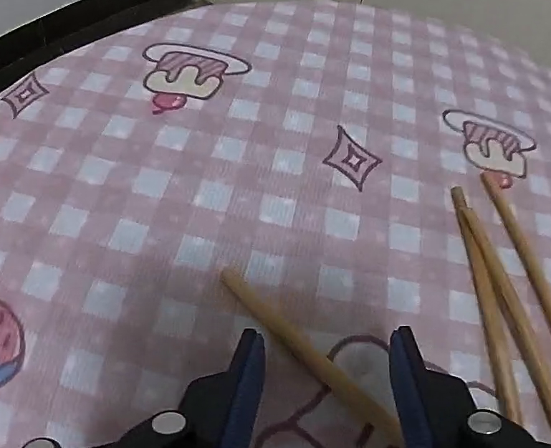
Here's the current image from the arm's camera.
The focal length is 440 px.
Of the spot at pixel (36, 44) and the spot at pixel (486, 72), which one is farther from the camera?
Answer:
spot at pixel (36, 44)
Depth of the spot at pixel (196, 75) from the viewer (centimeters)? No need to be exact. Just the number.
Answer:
20
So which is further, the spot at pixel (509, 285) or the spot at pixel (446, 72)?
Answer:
spot at pixel (446, 72)
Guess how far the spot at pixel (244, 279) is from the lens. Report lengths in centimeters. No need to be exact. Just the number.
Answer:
14
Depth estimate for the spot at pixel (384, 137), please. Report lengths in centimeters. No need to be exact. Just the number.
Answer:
19
